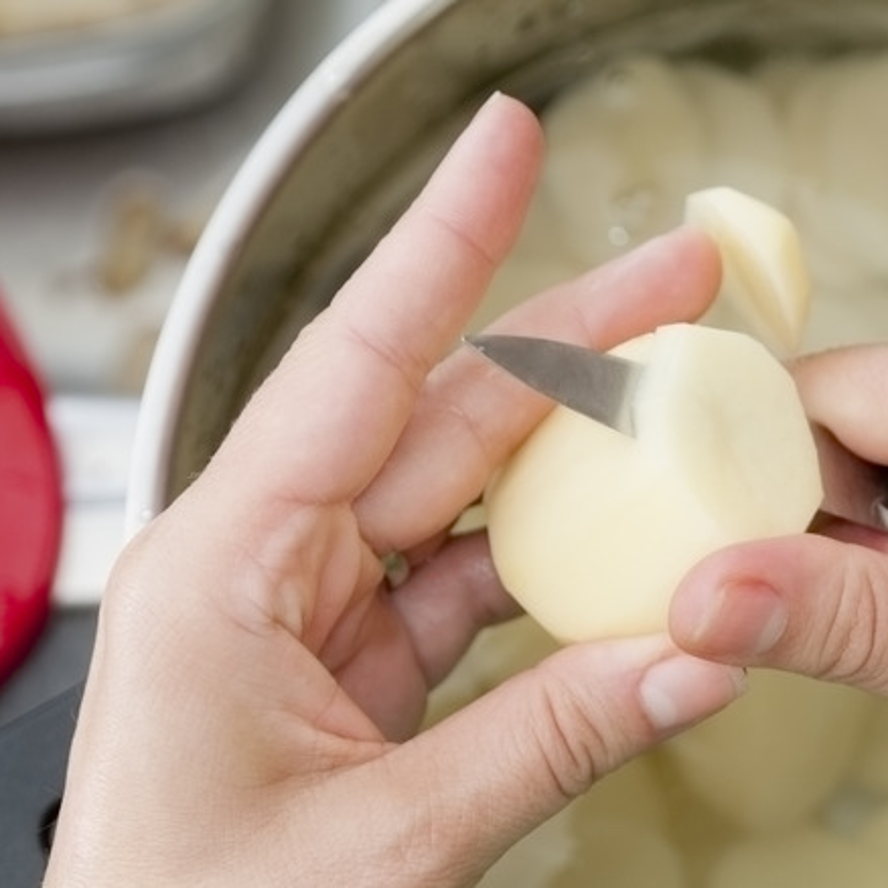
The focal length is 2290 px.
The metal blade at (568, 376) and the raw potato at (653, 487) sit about 0.9 inches from each other.
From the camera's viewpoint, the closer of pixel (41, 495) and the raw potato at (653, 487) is the raw potato at (653, 487).
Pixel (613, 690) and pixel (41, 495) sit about 7.2 inches from each other.
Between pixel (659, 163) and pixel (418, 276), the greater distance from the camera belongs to pixel (659, 163).
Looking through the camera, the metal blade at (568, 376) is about 14.1 inches away.
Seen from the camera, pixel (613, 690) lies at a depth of 13.7 inches.
